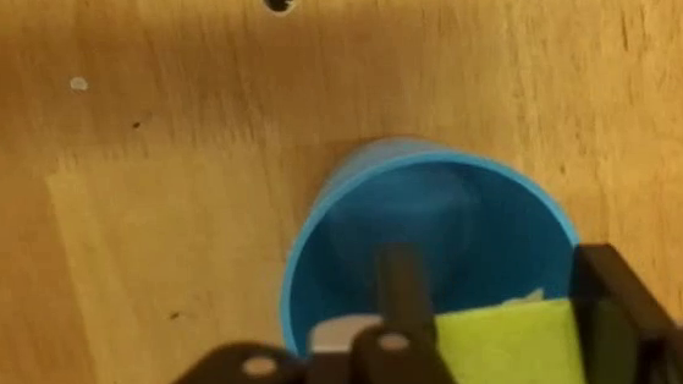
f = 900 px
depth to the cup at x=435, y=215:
29 cm
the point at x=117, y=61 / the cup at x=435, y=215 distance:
11 cm
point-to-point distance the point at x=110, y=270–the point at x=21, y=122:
5 cm
